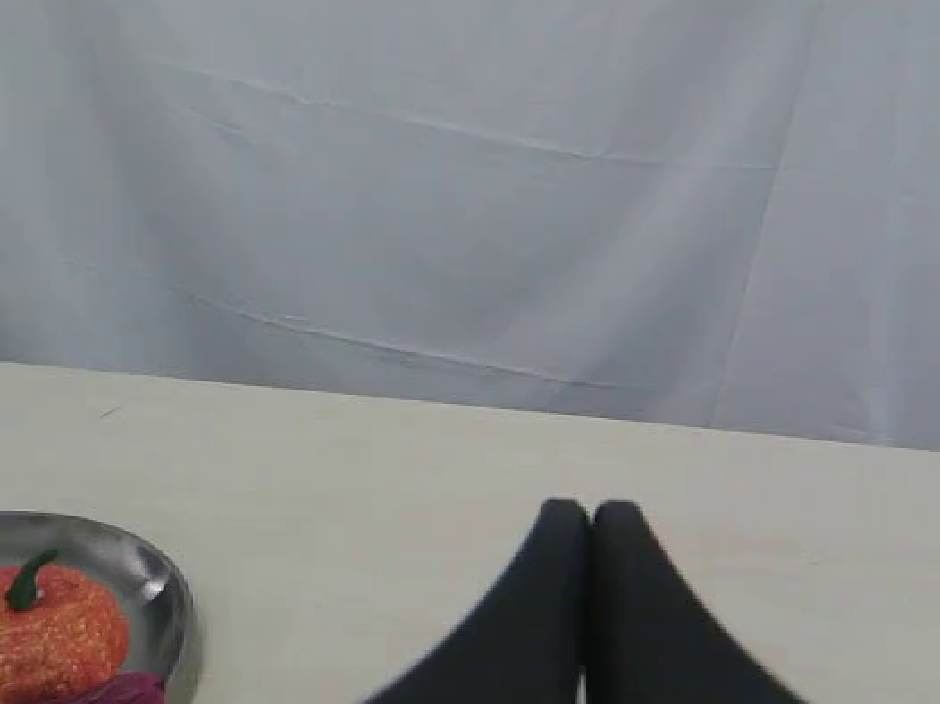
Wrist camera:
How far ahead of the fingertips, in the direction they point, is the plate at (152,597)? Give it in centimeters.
27.3 centimeters
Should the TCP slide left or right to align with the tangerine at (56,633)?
left
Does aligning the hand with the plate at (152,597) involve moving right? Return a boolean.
false
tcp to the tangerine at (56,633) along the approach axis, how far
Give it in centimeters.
20.0 centimeters
